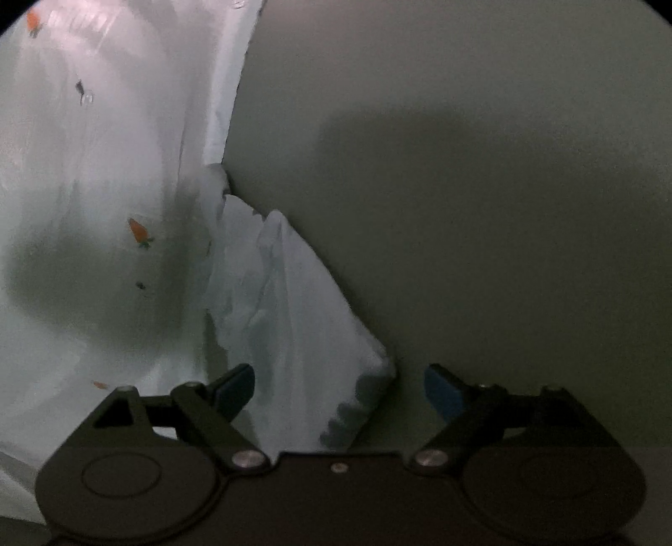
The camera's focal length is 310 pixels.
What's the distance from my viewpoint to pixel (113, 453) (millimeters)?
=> 46 millimeters
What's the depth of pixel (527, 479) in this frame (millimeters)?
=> 44 millimeters
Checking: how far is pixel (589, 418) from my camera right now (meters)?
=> 0.063 meters
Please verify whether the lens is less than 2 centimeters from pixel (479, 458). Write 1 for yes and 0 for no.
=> 0
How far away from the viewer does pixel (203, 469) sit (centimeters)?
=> 4.9 centimeters
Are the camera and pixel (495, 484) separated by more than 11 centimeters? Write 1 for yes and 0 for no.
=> 0
